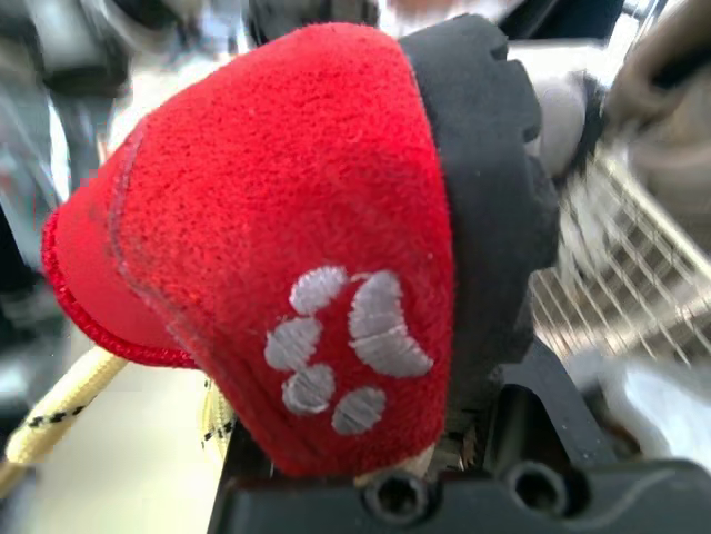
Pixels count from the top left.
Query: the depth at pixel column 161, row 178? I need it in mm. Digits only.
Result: 60
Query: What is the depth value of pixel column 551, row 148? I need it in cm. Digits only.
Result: 19.6
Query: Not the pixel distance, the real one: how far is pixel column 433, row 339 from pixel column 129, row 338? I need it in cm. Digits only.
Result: 5.2
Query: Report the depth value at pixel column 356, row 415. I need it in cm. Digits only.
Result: 6.2
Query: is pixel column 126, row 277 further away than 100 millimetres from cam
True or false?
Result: False
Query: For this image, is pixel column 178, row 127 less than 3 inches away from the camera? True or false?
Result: True
